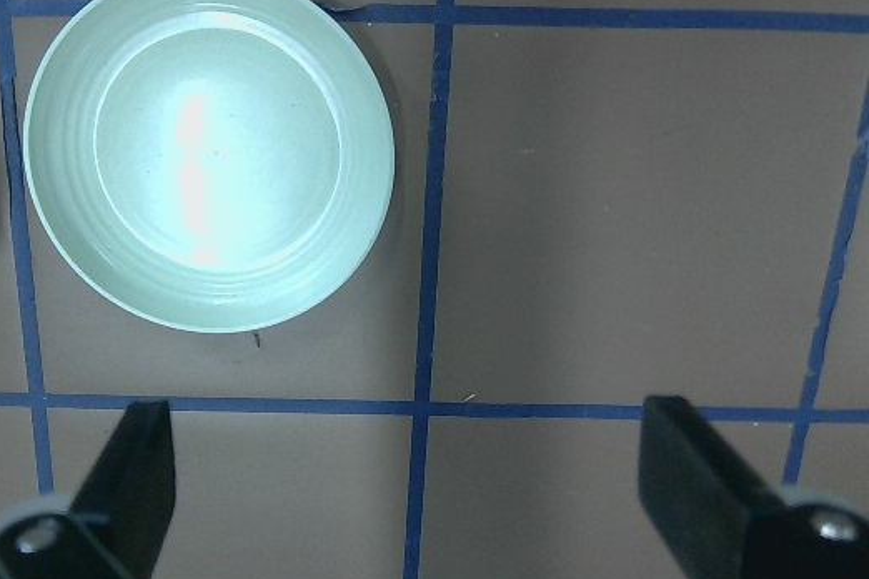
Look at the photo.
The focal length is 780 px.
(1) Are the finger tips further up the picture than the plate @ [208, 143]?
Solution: No.
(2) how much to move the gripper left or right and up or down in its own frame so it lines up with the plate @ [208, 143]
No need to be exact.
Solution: Left by 10 centimetres; up by 3 centimetres.
